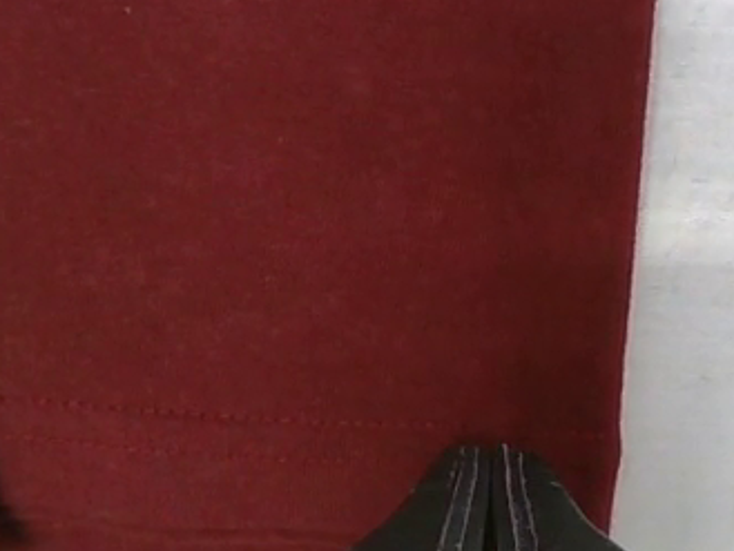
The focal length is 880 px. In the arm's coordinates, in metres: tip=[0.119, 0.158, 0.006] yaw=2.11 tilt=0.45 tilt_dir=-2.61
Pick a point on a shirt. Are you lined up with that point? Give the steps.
Shirt: at (230, 150)
Spot straight below the gripper: (476, 441)
Offset right in the picture ≈ -0.037 m
Offset up in the picture ≈ 0.050 m
Picture right, in the arm's axes = (cos(yaw), sin(yaw)) = (cos(2.11), sin(2.11)) = (-0.513, 0.858)
Picture up, in the arm's axes = (-sin(yaw), cos(yaw)) = (-0.858, -0.513)
Move = offset right × picture right + offset up × picture up = -0.037 × (-0.513, 0.858) + 0.050 × (-0.858, -0.513) = (-0.024, -0.057) m
Target = tip + move = (0.119, 0.158) + (-0.024, -0.057) = (0.095, 0.101) m
Length of the move = √((-0.024)² + (-0.057)²) = 0.062 m
Lined up (within 0.02 m)? 0.062 ≥ 0.02, so no
